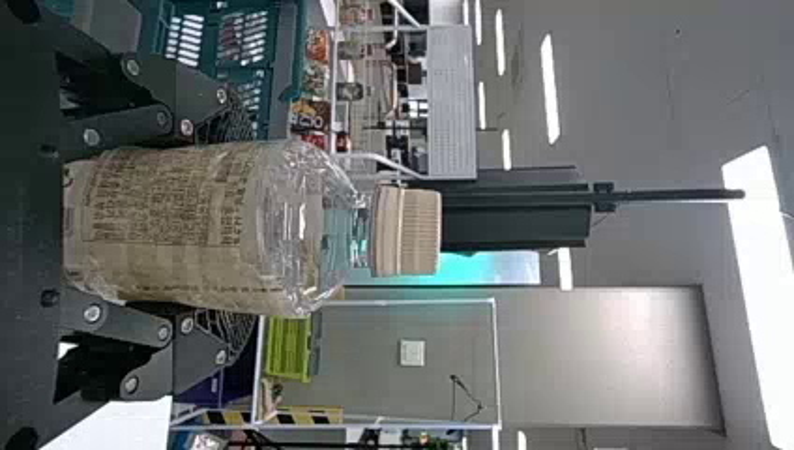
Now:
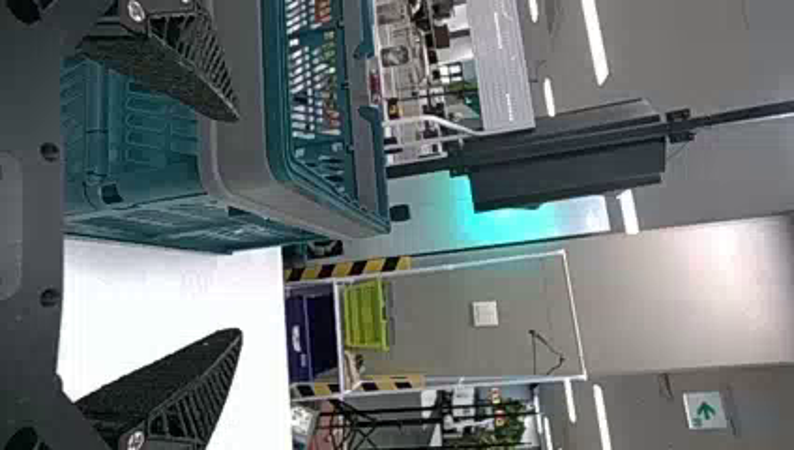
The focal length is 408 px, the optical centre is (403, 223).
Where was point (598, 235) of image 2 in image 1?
[529, 287]
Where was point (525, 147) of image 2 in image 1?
[464, 196]
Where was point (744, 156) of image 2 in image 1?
[664, 229]
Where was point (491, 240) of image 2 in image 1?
[427, 281]
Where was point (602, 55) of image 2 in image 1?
[555, 116]
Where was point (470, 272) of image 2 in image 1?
[403, 310]
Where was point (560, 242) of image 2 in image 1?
[493, 290]
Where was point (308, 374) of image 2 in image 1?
[217, 401]
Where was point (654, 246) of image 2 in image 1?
[578, 304]
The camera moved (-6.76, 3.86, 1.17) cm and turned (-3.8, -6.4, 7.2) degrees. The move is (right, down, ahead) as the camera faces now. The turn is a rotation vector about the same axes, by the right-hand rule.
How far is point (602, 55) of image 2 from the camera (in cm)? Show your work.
In image 1: (555, 116)
Lens distortion: small
With the camera's turn undone = (555, 116) rotated by (3.8, 6.4, -7.2) degrees = (596, 58)
Parallax in x = 596 − 602 = -6 px, too small to triangulate
Estimated depth ≈ 413.5 cm
